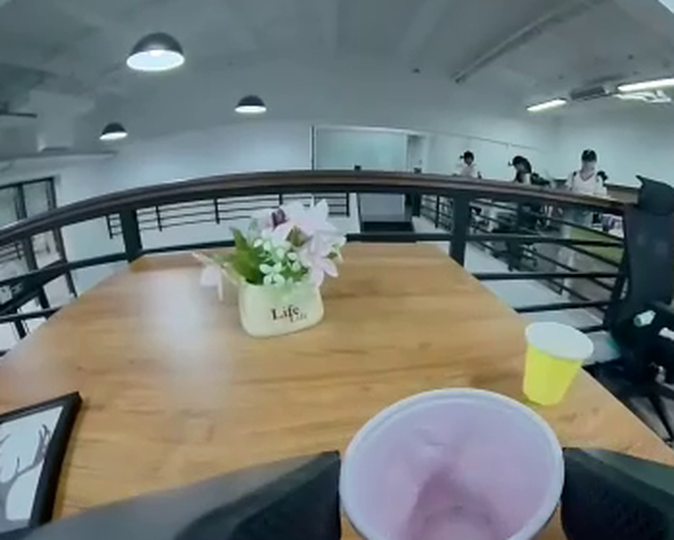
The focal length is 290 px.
- Please tell me the depth of the spot at <312, 141> as seen from the camera.
A) 58 inches B) 117 inches C) 234 inches
- C)
- Measured from the camera, is the spot at <424, 486> farther than the spot at <443, 311>?
A) Yes B) No
- B)
- Report the depth value at the spot at <399, 446>.
A) 6 inches B) 2 inches C) 4 inches D) 12 inches
- C)
- How far is the spot at <665, 481> from me, looking through this camera?
A) 2 inches B) 1 inch
- B)
- Is the spot at <351, 471> in excess of 2 inches from the lens?
A) Yes B) No
- A)
